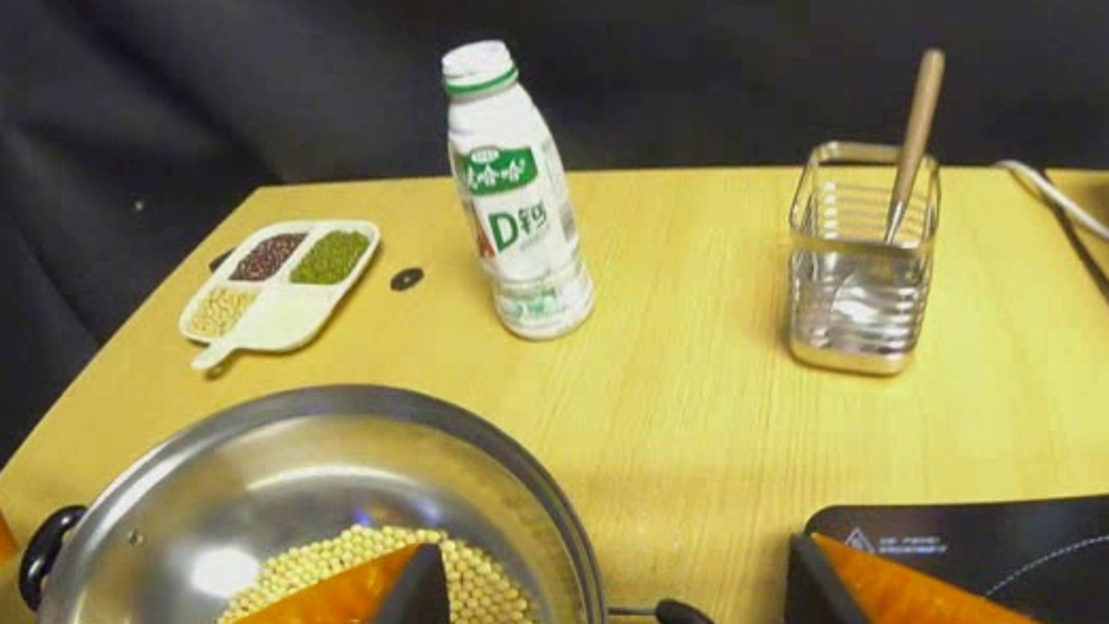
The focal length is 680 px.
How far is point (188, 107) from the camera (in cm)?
66.7
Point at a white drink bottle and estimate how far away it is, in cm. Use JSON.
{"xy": [496, 134], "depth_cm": 35.3}
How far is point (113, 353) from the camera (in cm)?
48.8
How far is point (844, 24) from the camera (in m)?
0.58
